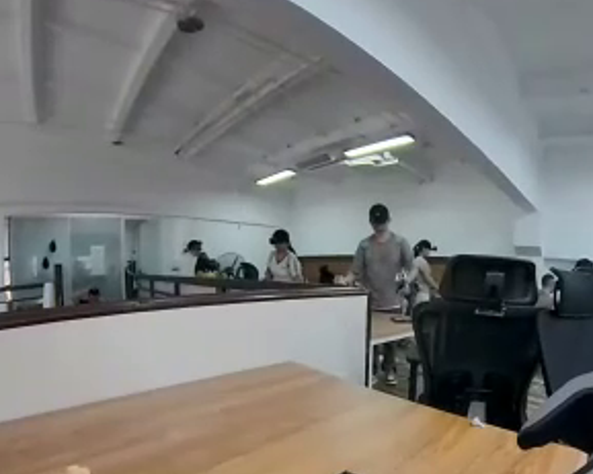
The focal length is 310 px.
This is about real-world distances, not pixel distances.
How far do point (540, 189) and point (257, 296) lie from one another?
14.025 feet

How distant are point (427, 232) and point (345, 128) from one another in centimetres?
216.9

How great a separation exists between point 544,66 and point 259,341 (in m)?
3.805

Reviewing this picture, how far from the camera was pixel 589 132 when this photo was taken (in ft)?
10.004

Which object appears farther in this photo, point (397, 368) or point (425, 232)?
point (425, 232)

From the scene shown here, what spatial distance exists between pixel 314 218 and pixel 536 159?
431.5 centimetres

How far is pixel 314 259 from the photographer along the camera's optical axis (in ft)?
20.505

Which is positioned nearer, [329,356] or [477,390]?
[477,390]

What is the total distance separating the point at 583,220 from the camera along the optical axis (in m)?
2.950

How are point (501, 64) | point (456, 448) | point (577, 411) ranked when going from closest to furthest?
point (577, 411) < point (456, 448) < point (501, 64)

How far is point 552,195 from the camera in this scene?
10.991 ft

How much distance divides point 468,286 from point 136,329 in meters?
1.022

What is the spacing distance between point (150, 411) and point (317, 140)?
5.492 m

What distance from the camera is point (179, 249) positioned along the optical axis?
6.482m

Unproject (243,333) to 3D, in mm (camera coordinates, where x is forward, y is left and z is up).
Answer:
(1063, 192, -316)

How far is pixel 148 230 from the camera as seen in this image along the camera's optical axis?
20.351 ft

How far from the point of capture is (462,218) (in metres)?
4.403

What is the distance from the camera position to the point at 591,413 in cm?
15.2

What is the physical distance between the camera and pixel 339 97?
438.0 centimetres

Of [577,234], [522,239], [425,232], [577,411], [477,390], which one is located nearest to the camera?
[577,411]

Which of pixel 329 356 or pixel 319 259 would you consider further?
pixel 319 259

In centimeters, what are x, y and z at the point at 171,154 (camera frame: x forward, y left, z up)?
(641.7, 241.7, 160.5)

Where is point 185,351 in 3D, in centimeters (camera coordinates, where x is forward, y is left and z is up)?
(94.9, 35.5, -32.9)
